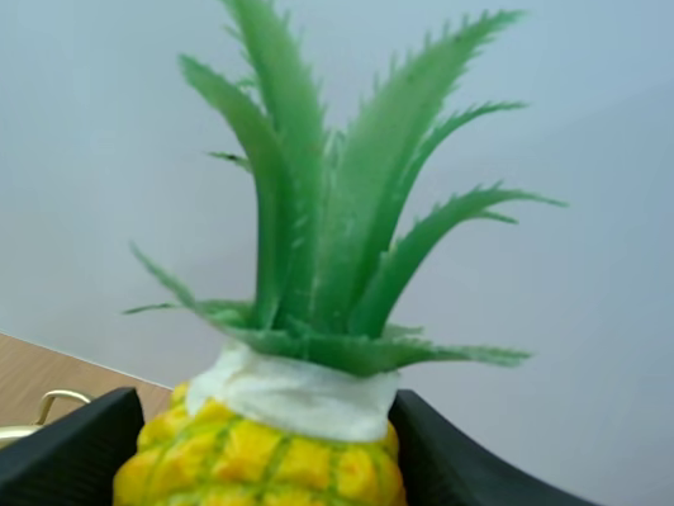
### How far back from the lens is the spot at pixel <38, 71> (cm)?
33.8 cm

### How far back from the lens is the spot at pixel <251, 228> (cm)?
36.6 cm

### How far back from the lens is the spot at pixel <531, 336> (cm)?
35.5 cm

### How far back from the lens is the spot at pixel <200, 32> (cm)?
29.6 cm

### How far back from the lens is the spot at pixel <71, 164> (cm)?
37.6 cm

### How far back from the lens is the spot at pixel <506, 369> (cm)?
37.8 cm

